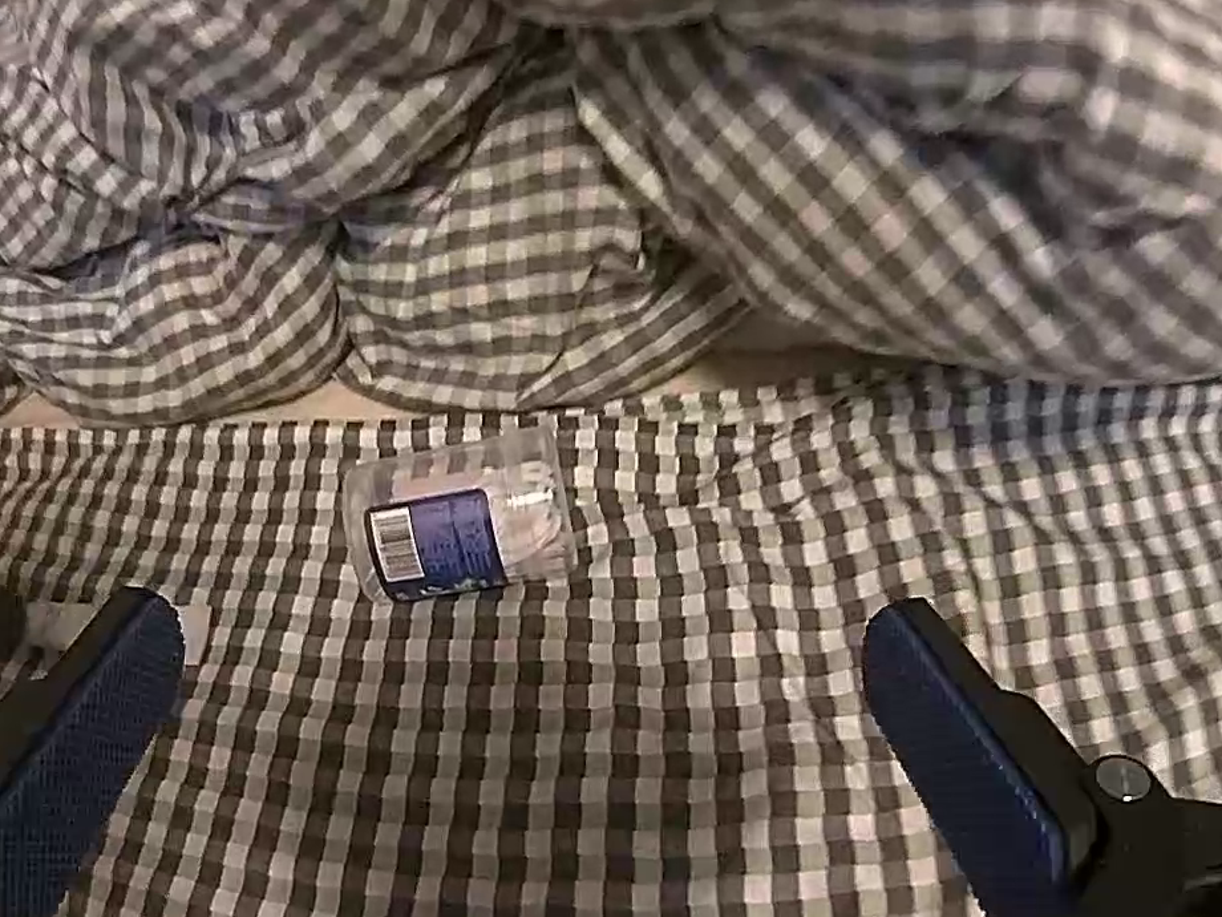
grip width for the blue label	4.8 cm.
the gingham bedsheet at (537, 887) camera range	23.7 cm.
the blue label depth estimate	31.2 cm.
